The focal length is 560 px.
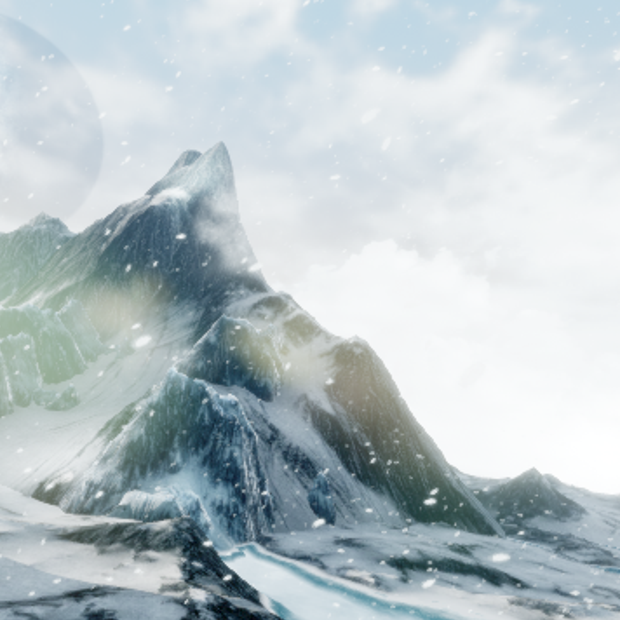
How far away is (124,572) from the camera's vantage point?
1108 cm

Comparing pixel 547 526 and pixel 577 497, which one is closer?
pixel 547 526

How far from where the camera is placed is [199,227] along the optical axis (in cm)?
5199

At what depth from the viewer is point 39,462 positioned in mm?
21521

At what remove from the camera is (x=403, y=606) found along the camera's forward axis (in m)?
14.9

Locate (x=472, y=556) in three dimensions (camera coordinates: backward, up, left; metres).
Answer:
(-22.43, -9.61, -6.06)

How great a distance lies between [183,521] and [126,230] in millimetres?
38040

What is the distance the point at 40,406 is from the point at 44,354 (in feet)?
19.2

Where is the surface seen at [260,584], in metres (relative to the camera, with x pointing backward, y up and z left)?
(-15.10, -7.68, 1.46)

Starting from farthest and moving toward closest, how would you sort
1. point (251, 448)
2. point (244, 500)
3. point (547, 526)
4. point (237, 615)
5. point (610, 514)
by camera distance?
point (610, 514), point (547, 526), point (251, 448), point (244, 500), point (237, 615)

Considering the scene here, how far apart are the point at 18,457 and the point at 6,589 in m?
14.6

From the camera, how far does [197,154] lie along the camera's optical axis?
64.4m

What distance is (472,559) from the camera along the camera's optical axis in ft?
66.1

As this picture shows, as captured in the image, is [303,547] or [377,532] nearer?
[303,547]

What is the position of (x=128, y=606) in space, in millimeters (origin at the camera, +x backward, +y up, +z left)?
(-8577, -4939, 3030)

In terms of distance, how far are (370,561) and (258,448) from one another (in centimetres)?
749

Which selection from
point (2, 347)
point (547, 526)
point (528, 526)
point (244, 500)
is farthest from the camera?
point (547, 526)

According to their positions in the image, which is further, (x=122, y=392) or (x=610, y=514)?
(x=610, y=514)

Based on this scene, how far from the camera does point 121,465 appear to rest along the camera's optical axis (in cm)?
1963

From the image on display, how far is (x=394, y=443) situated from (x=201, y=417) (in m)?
13.1

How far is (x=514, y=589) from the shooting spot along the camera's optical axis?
60.7 ft

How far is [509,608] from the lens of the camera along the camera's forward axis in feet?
52.3

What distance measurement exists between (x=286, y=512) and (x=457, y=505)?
12.7 m
